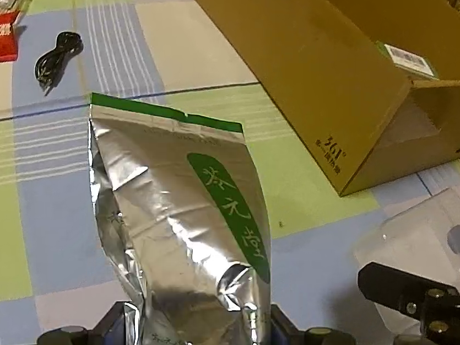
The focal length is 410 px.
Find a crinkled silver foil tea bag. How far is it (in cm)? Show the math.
Pixel: (181, 217)
Endpoints: (113, 264), (268, 255)
Size in pixels = sqrt((268 - 113)^2 + (264 - 255)^2) = 155 px
Physical size: about 5.3 cm
Distance = focal length * physical size / size in pixels = 410 * 5.3 / 155 = 14.0 cm
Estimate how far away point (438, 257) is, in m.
0.20
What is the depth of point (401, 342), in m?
0.09
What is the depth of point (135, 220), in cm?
13.7
